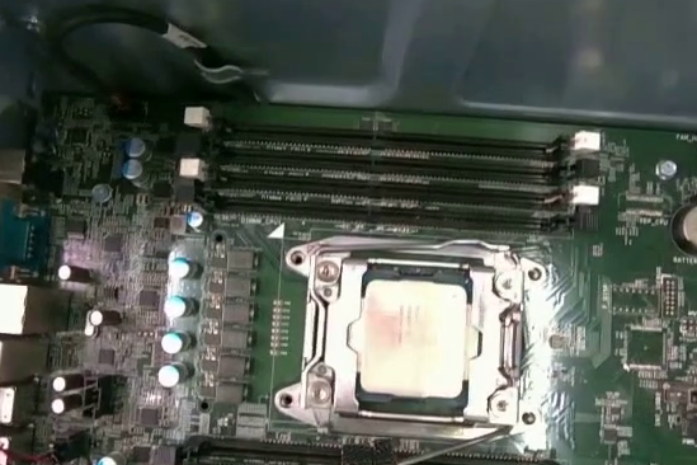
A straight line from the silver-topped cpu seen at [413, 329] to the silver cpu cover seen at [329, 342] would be 3.2 cm long.
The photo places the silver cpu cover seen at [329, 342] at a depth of 19.2 cm.
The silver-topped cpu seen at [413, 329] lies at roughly 19.0 cm from the camera.
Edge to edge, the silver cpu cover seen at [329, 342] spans 8.3 cm.
